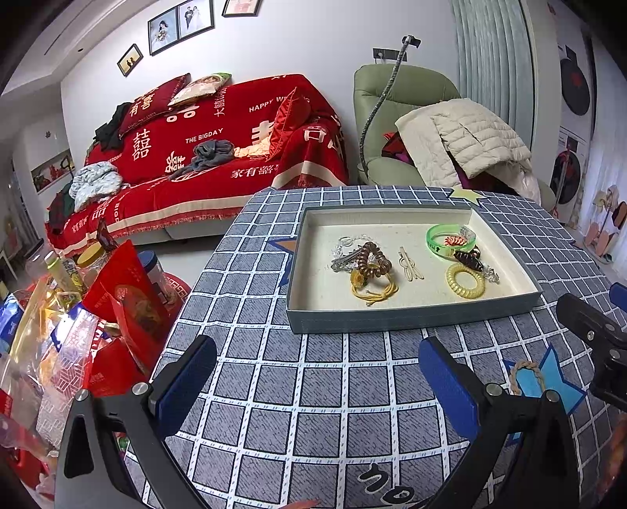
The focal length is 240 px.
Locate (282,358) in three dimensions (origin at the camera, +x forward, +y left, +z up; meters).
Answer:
(0.212, 0.031, -0.084)

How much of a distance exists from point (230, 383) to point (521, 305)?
31.4 cm

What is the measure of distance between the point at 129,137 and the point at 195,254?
1357 millimetres

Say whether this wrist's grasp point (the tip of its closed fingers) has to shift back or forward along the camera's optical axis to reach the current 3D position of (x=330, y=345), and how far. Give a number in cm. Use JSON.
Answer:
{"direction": "forward", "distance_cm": 8.9}

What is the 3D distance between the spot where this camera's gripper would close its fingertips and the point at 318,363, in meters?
0.090

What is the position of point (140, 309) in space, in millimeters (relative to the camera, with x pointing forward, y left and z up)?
(418, 381, -89)

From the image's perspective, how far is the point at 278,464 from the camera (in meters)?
0.134

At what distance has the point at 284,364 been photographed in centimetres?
20.7

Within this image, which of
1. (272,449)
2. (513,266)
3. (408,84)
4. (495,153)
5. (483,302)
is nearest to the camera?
(272,449)

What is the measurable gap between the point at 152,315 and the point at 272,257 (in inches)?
13.85

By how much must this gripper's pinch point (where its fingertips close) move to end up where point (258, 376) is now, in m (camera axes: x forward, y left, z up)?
(0.067, 0.051, -0.063)

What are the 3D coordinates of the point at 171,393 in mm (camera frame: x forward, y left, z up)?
(64, 50, -43)

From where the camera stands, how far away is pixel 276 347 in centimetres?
22.2

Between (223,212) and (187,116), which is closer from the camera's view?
(223,212)

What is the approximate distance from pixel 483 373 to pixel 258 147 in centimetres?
148.9

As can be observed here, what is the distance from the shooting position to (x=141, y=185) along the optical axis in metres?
1.267

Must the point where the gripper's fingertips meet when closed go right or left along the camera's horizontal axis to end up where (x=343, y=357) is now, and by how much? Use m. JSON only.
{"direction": "right", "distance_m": 0.024}

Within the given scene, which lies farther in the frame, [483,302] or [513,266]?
[513,266]

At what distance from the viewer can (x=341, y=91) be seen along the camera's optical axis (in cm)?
137.3

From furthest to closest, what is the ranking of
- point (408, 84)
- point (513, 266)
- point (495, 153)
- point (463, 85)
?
point (463, 85)
point (408, 84)
point (495, 153)
point (513, 266)

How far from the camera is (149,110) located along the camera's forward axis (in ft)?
4.026

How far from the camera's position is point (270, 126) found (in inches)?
52.54

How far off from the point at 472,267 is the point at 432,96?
135.8 centimetres

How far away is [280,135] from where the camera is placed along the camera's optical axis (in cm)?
103.9

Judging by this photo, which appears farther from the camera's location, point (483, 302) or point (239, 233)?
point (239, 233)

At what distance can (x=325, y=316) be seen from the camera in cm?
21.1

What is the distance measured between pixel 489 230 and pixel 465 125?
564mm
